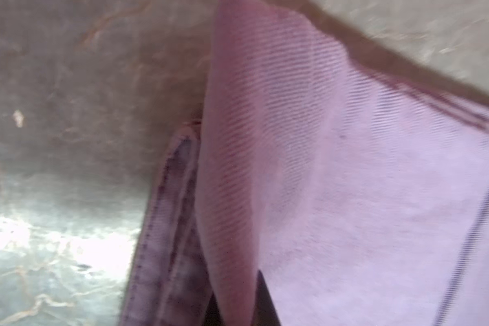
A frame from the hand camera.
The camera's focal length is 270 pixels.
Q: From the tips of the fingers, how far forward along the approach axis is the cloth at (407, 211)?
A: 5.1cm
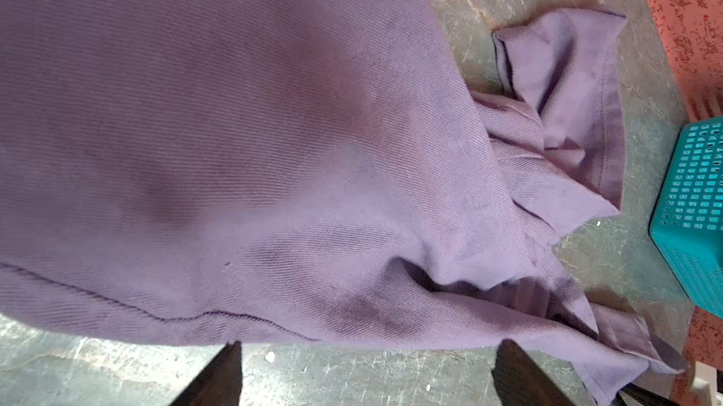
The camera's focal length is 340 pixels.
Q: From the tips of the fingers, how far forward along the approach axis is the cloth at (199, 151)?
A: 6.8cm
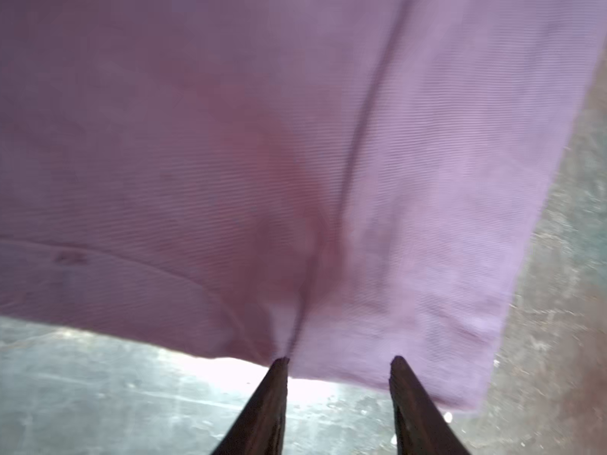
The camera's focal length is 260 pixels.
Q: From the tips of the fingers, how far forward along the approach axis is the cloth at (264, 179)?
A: 5.4cm
